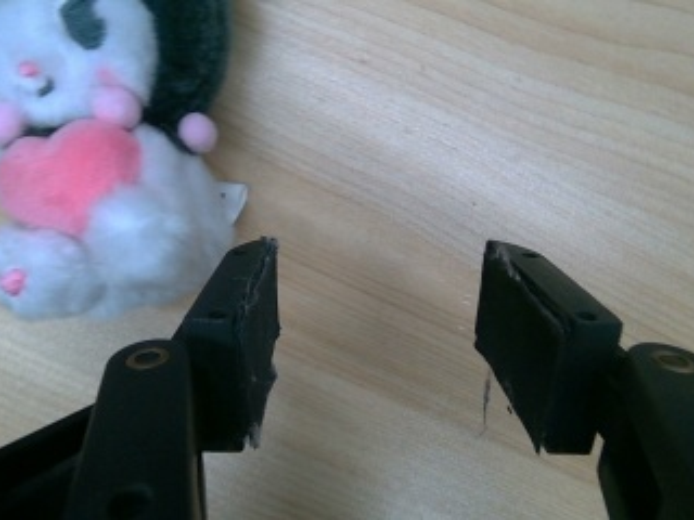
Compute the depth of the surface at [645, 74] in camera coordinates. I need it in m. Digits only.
0.165
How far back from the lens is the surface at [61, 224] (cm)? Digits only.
9.9
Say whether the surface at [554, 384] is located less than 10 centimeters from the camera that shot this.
Yes
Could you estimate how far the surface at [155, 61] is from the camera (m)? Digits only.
0.107
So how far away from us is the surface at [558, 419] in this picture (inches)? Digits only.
3.0
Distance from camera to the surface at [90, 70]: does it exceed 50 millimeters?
Yes
